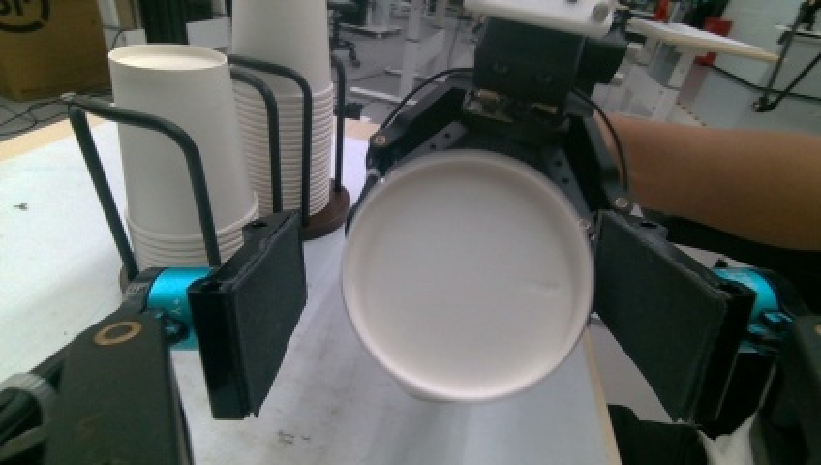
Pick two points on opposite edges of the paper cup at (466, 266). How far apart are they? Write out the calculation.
Real size ≈ 5.6 cm
Edge pixels: (466, 150), (466, 400)
Size in pixels = 400 - 150 = 250 px
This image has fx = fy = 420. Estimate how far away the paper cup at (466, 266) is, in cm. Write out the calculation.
Distance from the camera = focal length · real size / size in pixels = 420 · 5.6 / 250 = 9.4 cm
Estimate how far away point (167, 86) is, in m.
0.196
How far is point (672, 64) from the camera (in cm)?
237.1
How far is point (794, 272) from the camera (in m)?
0.330
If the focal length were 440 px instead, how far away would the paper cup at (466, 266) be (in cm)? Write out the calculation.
Distance from the camera = focal length · real size / size in pixels = 440 · 5.6 / 250 = 9.9 cm
